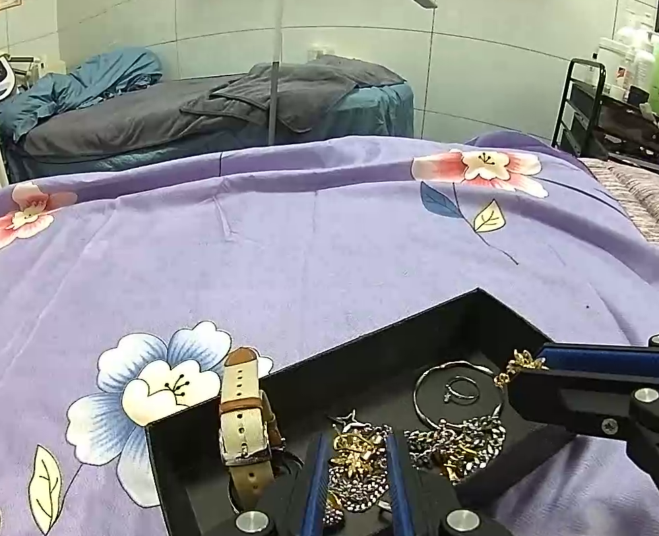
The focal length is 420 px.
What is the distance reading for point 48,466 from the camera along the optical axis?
181mm

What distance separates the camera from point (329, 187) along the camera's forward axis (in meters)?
0.453

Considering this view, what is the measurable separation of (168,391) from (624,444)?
0.875 feet

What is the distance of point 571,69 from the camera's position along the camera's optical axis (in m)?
0.957

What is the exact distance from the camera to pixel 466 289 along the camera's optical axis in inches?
11.47

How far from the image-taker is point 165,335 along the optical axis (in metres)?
0.279

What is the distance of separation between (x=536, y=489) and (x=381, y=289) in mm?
180

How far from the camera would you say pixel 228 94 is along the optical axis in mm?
875

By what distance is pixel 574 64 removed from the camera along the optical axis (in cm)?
93.8

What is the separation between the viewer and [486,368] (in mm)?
225

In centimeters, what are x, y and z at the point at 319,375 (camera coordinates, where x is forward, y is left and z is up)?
(19.7, 0.5, -5.3)

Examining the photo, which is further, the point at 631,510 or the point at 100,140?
the point at 100,140

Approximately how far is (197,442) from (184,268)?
0.197m

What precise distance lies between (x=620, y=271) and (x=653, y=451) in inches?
12.22

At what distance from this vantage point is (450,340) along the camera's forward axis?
23.3 centimetres

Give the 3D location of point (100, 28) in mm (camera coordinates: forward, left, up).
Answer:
(1756, 1265, 1383)

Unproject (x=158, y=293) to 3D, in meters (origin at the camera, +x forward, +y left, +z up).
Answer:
(0.320, 0.141, -0.017)

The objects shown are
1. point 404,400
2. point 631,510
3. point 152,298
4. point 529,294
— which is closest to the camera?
point 631,510

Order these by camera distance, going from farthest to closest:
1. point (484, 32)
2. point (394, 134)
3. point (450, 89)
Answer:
point (450, 89) > point (484, 32) > point (394, 134)

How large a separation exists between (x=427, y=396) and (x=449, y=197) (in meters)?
0.243

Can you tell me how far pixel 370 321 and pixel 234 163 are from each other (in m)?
0.309

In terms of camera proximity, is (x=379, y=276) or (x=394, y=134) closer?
(x=379, y=276)

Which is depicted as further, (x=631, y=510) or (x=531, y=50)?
(x=531, y=50)
